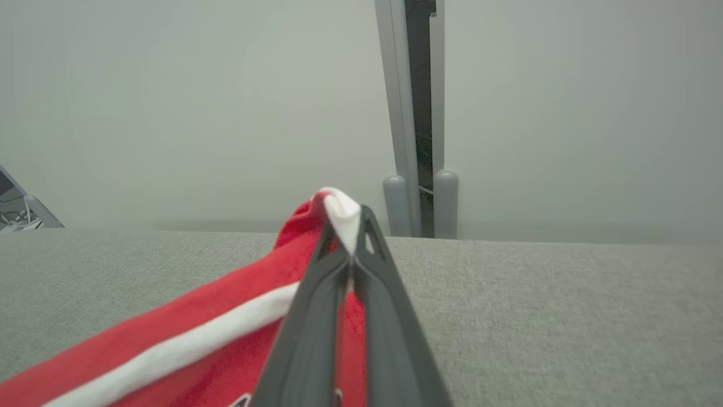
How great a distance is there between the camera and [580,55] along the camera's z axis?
36.0 centimetres

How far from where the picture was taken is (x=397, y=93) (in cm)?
43.1

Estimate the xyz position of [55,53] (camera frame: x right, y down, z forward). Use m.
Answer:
(-0.535, -0.262, 0.490)

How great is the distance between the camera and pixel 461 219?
55.5cm

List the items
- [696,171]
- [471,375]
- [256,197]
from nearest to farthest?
[471,375] → [696,171] → [256,197]

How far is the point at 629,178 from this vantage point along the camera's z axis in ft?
1.441

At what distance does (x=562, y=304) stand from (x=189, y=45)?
0.546 m

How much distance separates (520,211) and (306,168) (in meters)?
0.376

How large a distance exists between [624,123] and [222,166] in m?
0.642

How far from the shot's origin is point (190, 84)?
0.480 m

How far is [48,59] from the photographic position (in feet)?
1.636

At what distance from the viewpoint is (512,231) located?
54.6 centimetres

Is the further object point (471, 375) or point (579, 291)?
point (579, 291)

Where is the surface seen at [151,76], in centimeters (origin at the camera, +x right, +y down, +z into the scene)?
(-34.7, -21.1, 48.4)

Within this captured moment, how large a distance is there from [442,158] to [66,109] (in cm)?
72.4

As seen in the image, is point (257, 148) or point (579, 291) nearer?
point (579, 291)

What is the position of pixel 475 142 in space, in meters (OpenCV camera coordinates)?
(0.172, -0.093, 0.458)

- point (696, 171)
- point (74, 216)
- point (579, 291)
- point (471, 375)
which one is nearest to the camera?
point (471, 375)

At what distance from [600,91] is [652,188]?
186 millimetres

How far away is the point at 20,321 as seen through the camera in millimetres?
225

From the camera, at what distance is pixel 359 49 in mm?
402

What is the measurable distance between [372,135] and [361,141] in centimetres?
2.1
